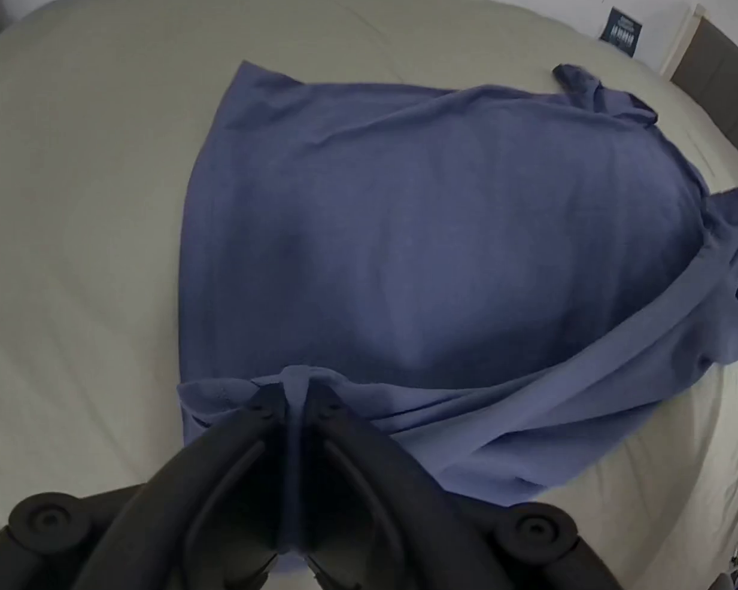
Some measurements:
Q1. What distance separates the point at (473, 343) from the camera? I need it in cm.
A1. 19.1 cm

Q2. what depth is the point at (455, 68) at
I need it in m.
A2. 0.331 m

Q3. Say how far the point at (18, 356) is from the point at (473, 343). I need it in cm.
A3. 27.1 cm

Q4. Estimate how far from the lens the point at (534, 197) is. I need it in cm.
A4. 25.5 cm

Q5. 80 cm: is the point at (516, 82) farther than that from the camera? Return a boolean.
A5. False

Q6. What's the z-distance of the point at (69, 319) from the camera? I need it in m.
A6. 0.144 m

